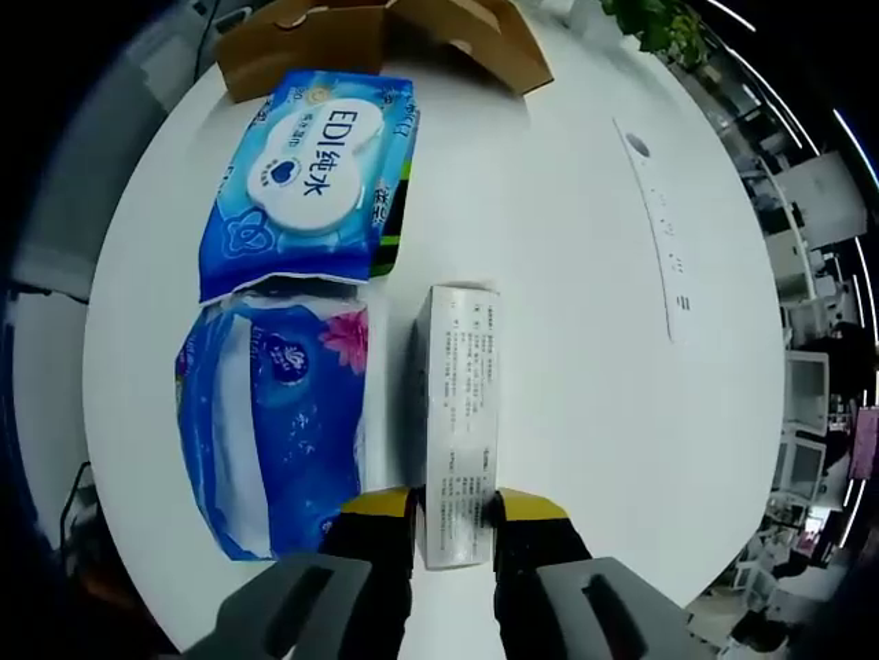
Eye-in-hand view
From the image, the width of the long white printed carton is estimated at 27 mm.
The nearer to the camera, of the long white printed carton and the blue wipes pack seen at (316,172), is the long white printed carton.
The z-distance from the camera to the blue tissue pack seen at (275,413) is 92 mm.
